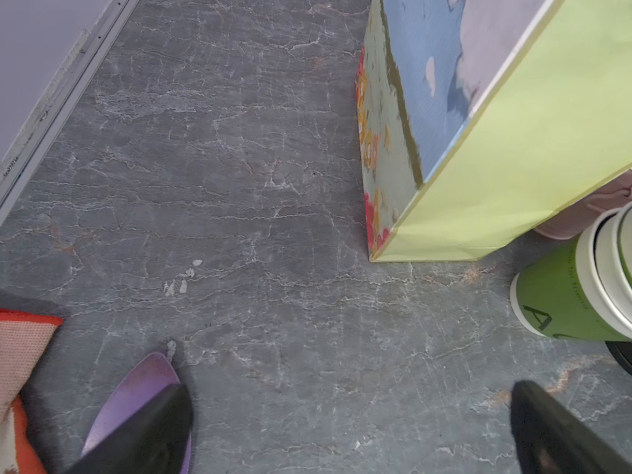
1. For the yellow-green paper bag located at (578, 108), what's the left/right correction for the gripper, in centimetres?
Right: 9.7 cm
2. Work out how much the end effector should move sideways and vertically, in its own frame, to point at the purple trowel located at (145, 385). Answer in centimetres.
Left: 14.1 cm / down: 11.8 cm
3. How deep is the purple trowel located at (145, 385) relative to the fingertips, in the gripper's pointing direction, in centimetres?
10.0 cm
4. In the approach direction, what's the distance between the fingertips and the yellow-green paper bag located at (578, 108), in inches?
3.0 in
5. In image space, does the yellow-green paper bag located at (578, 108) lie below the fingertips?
No
